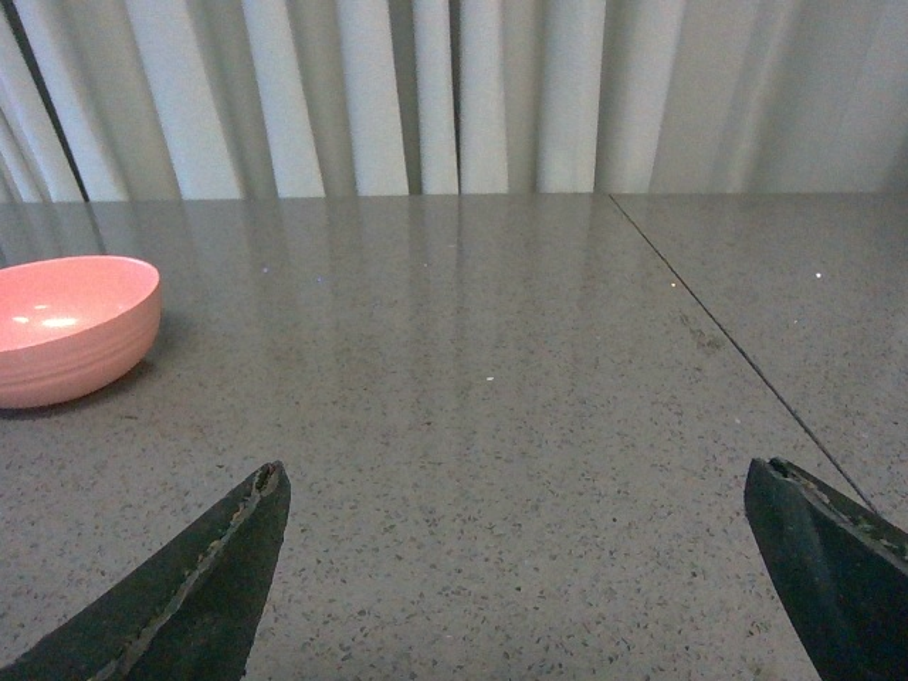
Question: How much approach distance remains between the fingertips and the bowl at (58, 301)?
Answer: 279 millimeters

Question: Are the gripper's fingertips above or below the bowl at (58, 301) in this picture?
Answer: Below

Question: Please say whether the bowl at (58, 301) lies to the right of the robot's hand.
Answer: No

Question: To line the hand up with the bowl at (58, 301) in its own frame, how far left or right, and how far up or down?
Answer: Left by 286 millimeters, then down by 99 millimeters

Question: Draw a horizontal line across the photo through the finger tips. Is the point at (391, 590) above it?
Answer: No

